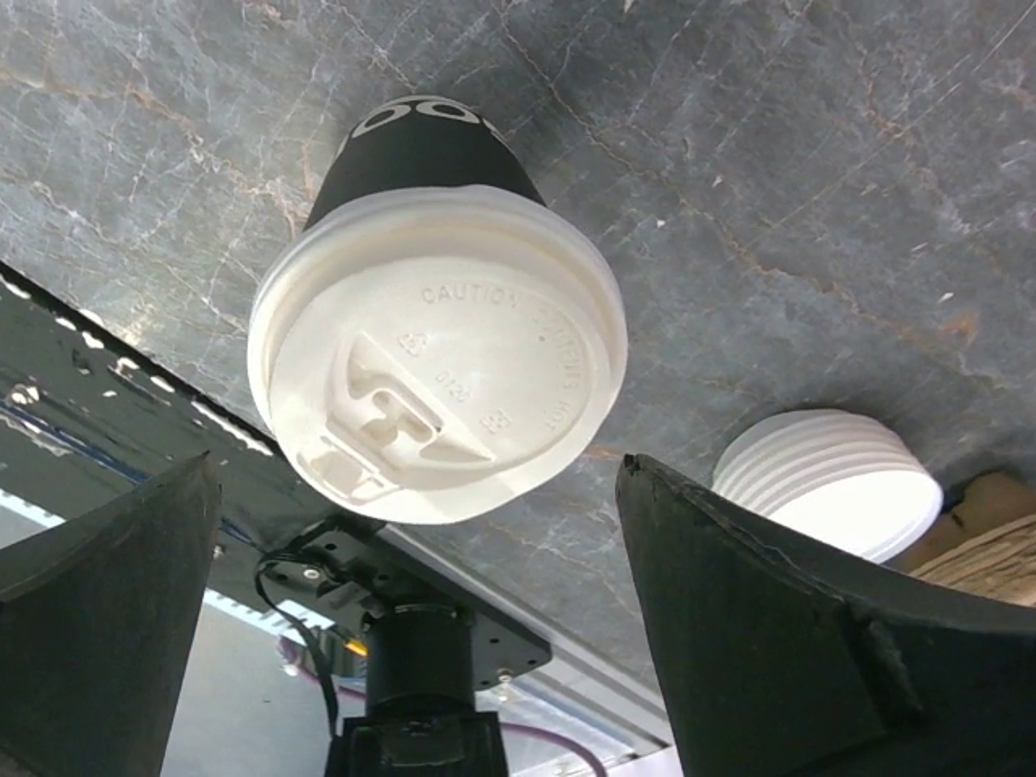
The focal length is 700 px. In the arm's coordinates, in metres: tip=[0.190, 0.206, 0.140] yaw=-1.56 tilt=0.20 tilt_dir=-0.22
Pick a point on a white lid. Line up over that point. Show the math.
White lid: pixel (441, 343)
Going straight down, the gripper lands at: (416, 433)
Offset right in the picture ≈ 0.005 m
Offset up in the picture ≈ 0.024 m
Picture right, in the arm's axes = (cos(yaw), sin(yaw)) = (cos(-1.56), sin(-1.56)) = (0.011, -1.000)
Picture up, in the arm's axes = (-sin(yaw), cos(yaw)) = (1.000, 0.011)
Move = offset right × picture right + offset up × picture up = 0.005 × (0.011, -1.000) + 0.024 × (1.000, 0.011) = (0.024, -0.005) m
Goal = tip + move = (0.190, 0.206) + (0.024, -0.005) = (0.214, 0.201) m
Distance to move = √(0.024² + (-0.005)²) = 0.025 m
Lined up before the move (within 0.02 m)? 0.025 ≥ 0.02, so no
